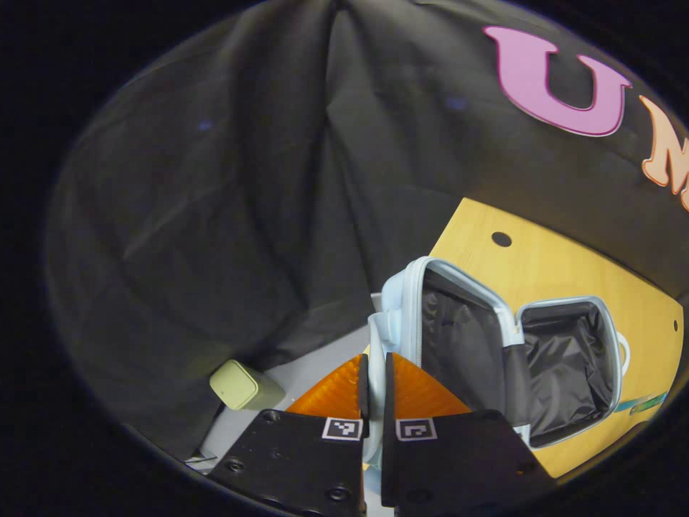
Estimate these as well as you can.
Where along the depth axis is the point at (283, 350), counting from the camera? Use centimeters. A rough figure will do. 86 cm
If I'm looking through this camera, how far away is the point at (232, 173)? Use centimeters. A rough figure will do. 41 cm
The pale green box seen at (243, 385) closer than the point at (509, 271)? no
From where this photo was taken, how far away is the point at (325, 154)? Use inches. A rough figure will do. 23 in
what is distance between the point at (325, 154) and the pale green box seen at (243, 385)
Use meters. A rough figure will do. 0.90 m
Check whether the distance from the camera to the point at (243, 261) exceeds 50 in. no
